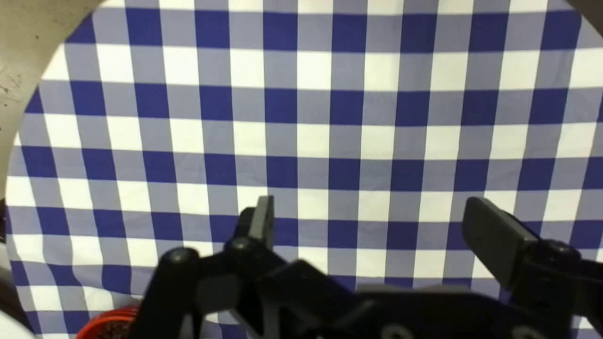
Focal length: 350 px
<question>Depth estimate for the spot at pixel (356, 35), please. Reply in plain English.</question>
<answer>Somewhere near 40.4 cm.</answer>
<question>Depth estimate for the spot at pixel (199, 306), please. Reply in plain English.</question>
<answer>Somewhere near 11.1 cm.</answer>
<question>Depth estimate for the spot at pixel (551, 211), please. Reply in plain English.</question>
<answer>Somewhere near 45.9 cm.</answer>
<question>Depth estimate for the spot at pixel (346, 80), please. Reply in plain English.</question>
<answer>Somewhere near 41.9 cm.</answer>
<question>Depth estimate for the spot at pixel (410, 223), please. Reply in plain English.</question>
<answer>Somewhere near 47.1 cm.</answer>
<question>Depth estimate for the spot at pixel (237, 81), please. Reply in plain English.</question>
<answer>Somewhere near 42.3 cm.</answer>
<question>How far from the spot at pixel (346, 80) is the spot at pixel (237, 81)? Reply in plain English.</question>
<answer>About 13.3 cm, straight-line.</answer>
